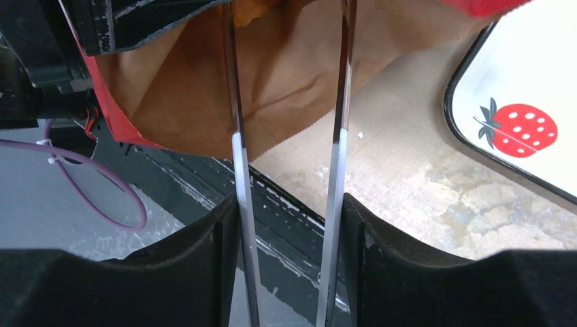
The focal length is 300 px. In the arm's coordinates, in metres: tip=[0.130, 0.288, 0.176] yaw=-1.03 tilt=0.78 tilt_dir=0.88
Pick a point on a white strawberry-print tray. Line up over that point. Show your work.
White strawberry-print tray: at (514, 105)
Going straight down, the gripper lands at: (343, 156)
Gap right in the picture ≈ 0.144 m
Gap up in the picture ≈ 0.050 m
Picture right, in the arm's axes = (cos(yaw), sin(yaw)) = (cos(-1.03), sin(-1.03)) = (0.515, -0.857)
Picture up, in the arm's axes = (-sin(yaw), cos(yaw)) = (0.857, 0.515)
Move = gap right × picture right + gap up × picture up = 0.144 × (0.515, -0.857) + 0.050 × (0.857, 0.515) = (0.117, -0.098) m
Goal = tip + move = (0.130, 0.288) + (0.117, -0.098) = (0.247, 0.190) m
Distance to move = √(0.117² + (-0.098)²) = 0.153 m
Lined up to begin with (within 0.02 m)? 0.153 ≥ 0.02, so no
